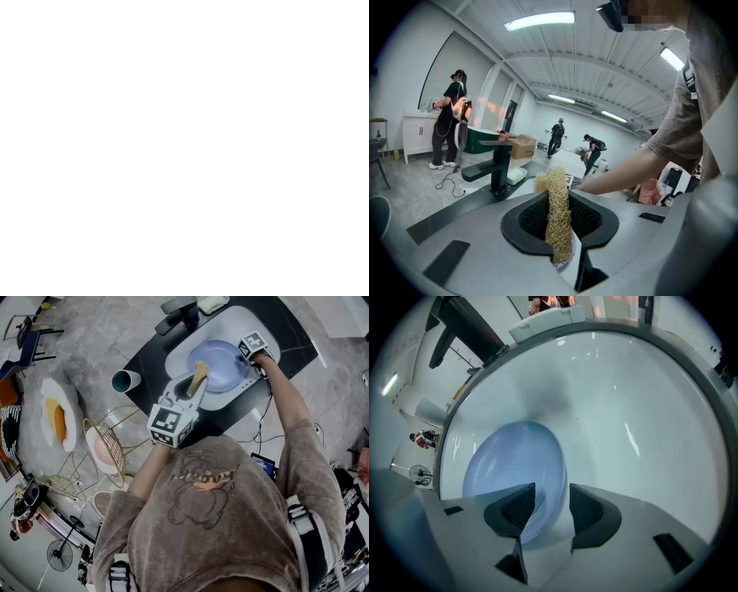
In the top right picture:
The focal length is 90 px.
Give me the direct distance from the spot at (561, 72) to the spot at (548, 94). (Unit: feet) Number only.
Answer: 4.7
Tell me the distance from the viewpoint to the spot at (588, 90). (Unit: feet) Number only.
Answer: 8.9
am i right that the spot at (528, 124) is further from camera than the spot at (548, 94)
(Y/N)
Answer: Y.
